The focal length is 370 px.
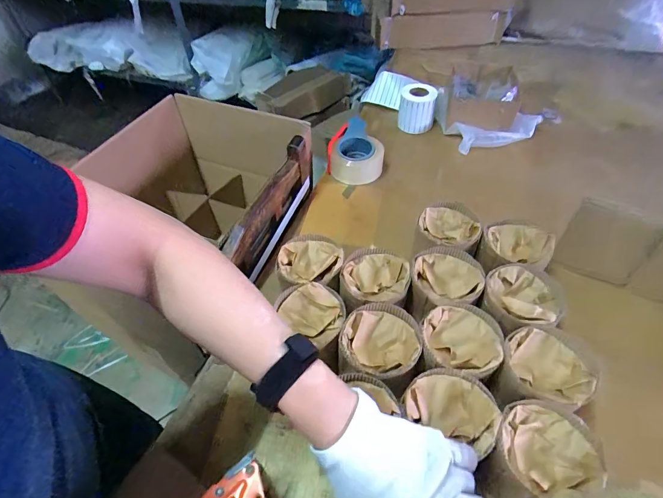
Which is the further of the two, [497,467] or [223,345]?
[497,467]

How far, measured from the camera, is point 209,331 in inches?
11.67

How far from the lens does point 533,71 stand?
94.3 cm

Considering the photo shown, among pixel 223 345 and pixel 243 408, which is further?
pixel 243 408

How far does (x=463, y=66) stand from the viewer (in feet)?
3.019

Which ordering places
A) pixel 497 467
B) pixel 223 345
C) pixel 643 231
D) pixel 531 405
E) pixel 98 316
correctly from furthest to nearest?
1. pixel 98 316
2. pixel 643 231
3. pixel 531 405
4. pixel 497 467
5. pixel 223 345

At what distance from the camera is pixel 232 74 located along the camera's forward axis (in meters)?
1.870

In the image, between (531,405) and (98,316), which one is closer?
(531,405)

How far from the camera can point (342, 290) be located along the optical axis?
50.4 cm

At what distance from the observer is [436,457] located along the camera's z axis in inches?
12.08

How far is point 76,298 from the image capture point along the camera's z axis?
0.697 meters

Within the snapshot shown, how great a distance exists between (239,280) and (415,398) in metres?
0.235

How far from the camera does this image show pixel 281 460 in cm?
43.5

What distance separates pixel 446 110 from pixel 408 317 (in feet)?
2.226

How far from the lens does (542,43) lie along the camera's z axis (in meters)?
1.097

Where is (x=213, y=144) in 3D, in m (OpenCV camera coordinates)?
(-0.291, -0.256, 0.893)

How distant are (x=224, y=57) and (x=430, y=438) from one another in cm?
199.7

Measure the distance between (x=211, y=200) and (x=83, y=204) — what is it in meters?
0.628

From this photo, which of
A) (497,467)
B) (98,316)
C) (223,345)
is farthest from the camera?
(98,316)

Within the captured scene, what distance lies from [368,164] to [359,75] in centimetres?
112.4

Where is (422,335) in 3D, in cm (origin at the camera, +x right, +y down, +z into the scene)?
(11.1, 10.5, 44.5)

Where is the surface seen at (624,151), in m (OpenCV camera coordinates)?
(0.587, -0.196, 0.738)

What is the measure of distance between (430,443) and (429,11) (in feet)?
3.856
